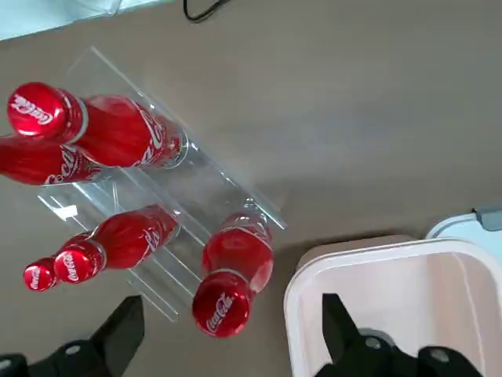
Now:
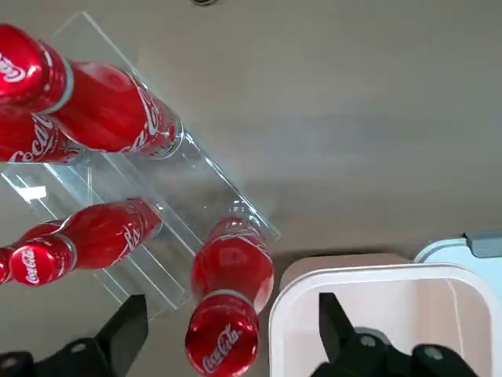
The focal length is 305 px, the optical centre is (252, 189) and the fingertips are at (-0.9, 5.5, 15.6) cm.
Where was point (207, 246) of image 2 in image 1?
[213, 238]
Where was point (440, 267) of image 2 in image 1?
[444, 242]
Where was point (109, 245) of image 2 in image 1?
[133, 247]
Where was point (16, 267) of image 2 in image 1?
[60, 269]
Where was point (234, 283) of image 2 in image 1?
[233, 265]
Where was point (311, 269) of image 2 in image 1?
[322, 254]
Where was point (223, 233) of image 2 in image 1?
[227, 226]
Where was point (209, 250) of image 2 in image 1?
[214, 240]
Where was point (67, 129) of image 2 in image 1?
[88, 153]
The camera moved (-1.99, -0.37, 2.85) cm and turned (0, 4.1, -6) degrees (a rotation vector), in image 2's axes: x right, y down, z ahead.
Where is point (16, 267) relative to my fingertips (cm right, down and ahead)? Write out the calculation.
Match in image 1: (60, 269)
Lens distortion: small
With the camera's turn undone = (60, 269) rotated by (0, -4.1, 6) degrees = (20, 250)
Shift in y = 250 - 267 = -17 px
Pixels from centre = 250 - 189 = 61 px
Depth = (focal length * move down - pixels from centre * move ahead) / shift = (305 * (-0.37) - 61 * 2.85) / (-17) = (-112.85 - 173.85) / (-17) = -286.7 / (-17) = 16.9 cm
Right of the camera = (x - centre x) * depth / focal length = (16 - 252) * 16.9 / 305 = -13.1 cm
Down from the camera = (y - centre y) * depth / focal length = (267 - 189) * 16.9 / 305 = 4.3 cm
Offset = (right, down, depth) - fingertips = (-13.1, 4.3, 16.9) - (-0.9, 5.5, 15.6) = (-12.2, -1.2, 1.3) cm
Between the fingers? no
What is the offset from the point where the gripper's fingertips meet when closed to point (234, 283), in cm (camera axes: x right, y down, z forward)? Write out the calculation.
Match in image 1: (233, 265)
Lens distortion: small
With the camera's turn undone = (233, 265) rotated by (0, -4.1, 6) degrees = (203, 262)
Shift in x = 203 - 234 = -31 px
Pixels from centre = 203 - 252 = -49 px
Depth = (focal length * move right - pixels from centre * move ahead) / shift = (305 * (-1.99) - (-49) * 2.85) / (-31) = (-606.95 - (-139.65)) / (-31) = -467.3 / (-31) = 15.1 cm
Right of the camera = (x - centre x) * depth / focal length = (234 - 252) * 15.1 / 305 = -0.9 cm
Down from the camera = (y - centre y) * depth / focal length = (283 - 189) * 15.1 / 305 = 4.7 cm
Offset = (right, down, depth) - fingertips = (-0.9, 4.7, 15.1) - (-0.9, 5.5, 15.6) = (0.0, -0.8, -0.5) cm
Between the fingers? yes
